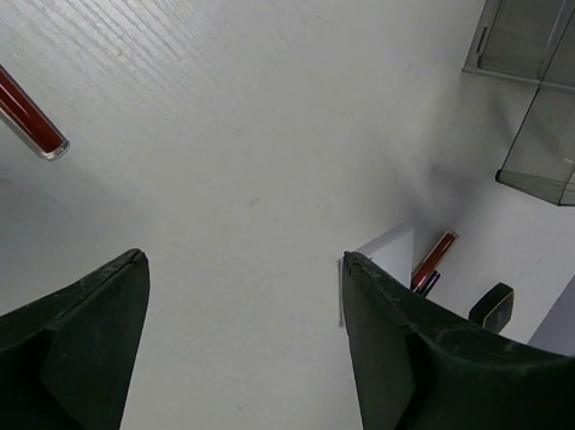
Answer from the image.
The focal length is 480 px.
<question>The surface at [321, 147] is how far from the camera?
[a] 32 cm
[b] 47 cm</question>
<answer>[a]</answer>
<question>Has the surface at [392, 199] got more than 60 cm of space between it and the camera?
[a] No
[b] Yes</question>
<answer>[a]</answer>
<question>Please report the distance between the lens and the surface at [350, 395].
[a] 29 cm
[b] 79 cm
[c] 18 cm
[d] 48 cm</question>
<answer>[d]</answer>
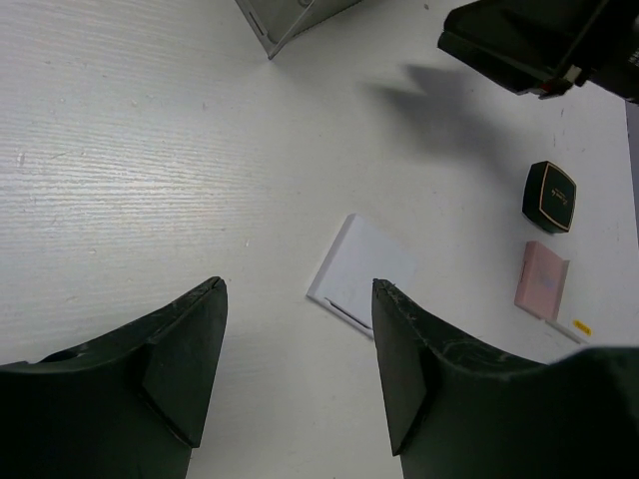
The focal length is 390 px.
<question>The surface at [330, 103] is how far from the camera?
[a] 18 cm
[b] 6 cm
[c] 10 cm
[d] 32 cm</question>
<answer>[d]</answer>
<question>Has the surface at [254, 401] got more than 50 cm of space between it and the camera?
[a] Yes
[b] No</question>
<answer>[b]</answer>
<question>Please report the distance between the lens and the surface at [241, 91].
[a] 10 cm
[b] 17 cm
[c] 28 cm</question>
<answer>[c]</answer>
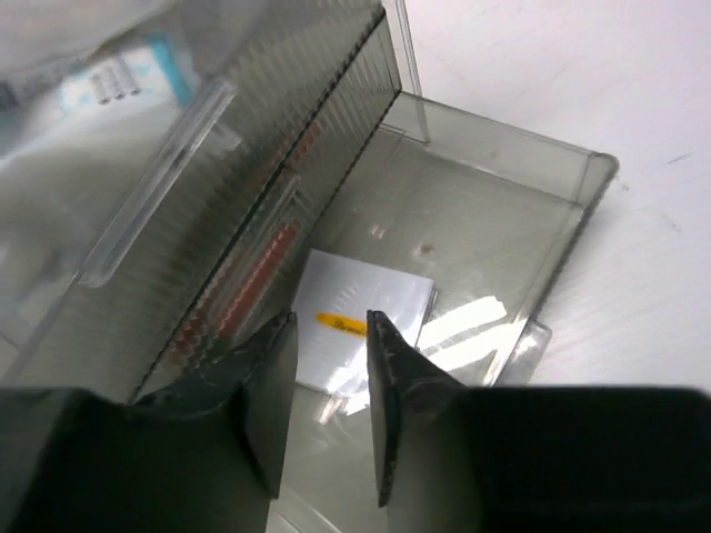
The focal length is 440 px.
<question>The surface at [273, 86] is how far from the camera?
[a] 47 cm
[b] 27 cm
[c] 15 cm</question>
<answer>[c]</answer>
<question>Has the surface at [292, 302] got more than 30 cm of space between it and the camera?
[a] Yes
[b] No</question>
<answer>[b]</answer>
<question>Please report the distance between the lens and the surface at [363, 394].
[a] 23 cm
[b] 11 cm
[c] 16 cm</question>
<answer>[a]</answer>
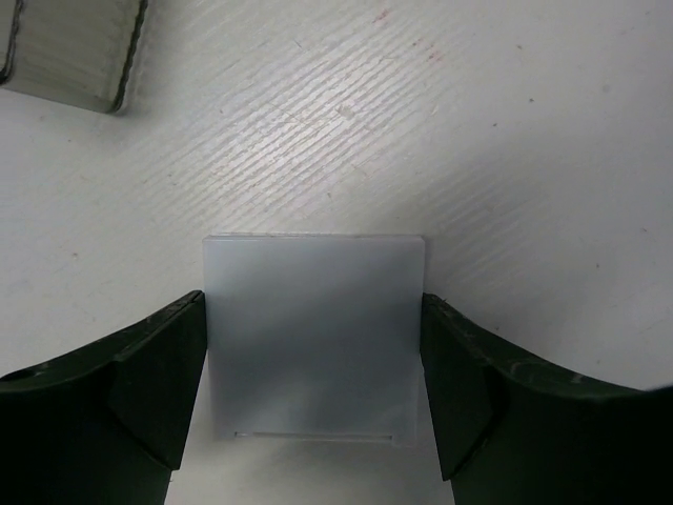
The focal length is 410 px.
<question>The surface at [280, 356] is how far from the camera?
[a] 7 cm
[b] 10 cm
[c] 5 cm
[d] 15 cm</question>
<answer>[d]</answer>
<question>Has the surface at [387, 482] got more than 37 cm of space between it and the camera?
[a] Yes
[b] No</question>
<answer>[b]</answer>
<question>Please report the distance between the lens and the surface at [506, 63].
[a] 8 cm
[b] 13 cm</question>
<answer>[b]</answer>
